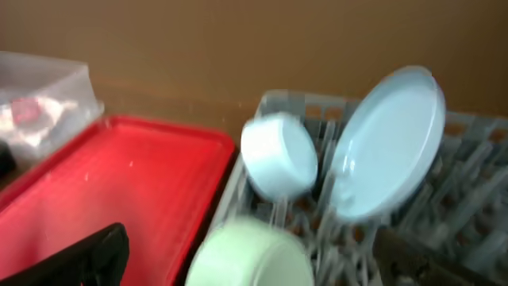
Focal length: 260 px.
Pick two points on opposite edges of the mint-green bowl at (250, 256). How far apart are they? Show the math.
True span ≈ 8.7 cm
Edges: (198, 251), (305, 251)
Span in the image = 305 - 198 = 107 px
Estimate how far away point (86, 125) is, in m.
0.533
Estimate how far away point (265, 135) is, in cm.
30.1
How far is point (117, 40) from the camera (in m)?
0.608
